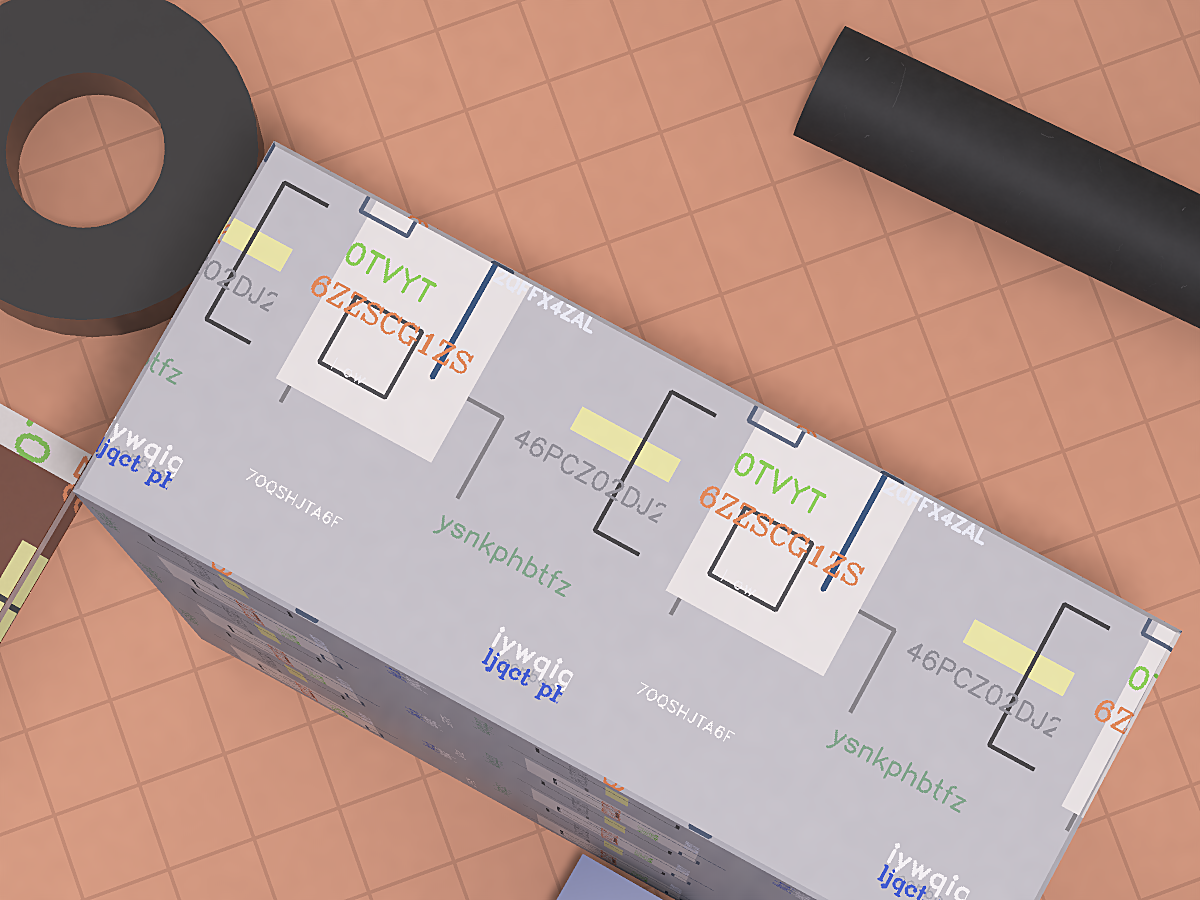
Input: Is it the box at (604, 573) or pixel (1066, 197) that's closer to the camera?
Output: The box at (604, 573)
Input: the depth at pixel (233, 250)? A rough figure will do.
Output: 64 centimetres
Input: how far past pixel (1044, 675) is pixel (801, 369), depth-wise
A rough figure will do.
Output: 22 centimetres
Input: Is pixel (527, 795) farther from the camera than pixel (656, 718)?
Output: Yep
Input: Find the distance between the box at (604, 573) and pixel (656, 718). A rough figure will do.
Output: 2 centimetres
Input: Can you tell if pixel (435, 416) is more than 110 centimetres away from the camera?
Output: Nope
